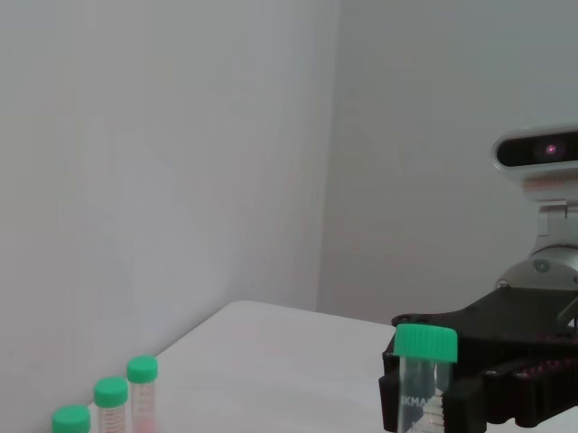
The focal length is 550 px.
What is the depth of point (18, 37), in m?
0.402
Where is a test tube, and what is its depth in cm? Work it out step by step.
Pixel: (111, 390)
Edge pixels: (96, 405), (125, 405)
Span in pixels = 125 - 96 = 29 px
True span ~ 1.7 cm
Distance from the camera = focal length * true span / span in pixels = 550 * 1.7 / 29 = 32.2 cm
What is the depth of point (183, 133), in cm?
59.6
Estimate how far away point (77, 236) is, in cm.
48.1
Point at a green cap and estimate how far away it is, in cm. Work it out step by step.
Pixel: (143, 367)
Edge pixels: (126, 369), (157, 369)
Span in pixels = 157 - 126 = 31 px
True span ~ 2.2 cm
Distance from the camera = focal length * true span / span in pixels = 550 * 2.2 / 31 = 39.0 cm
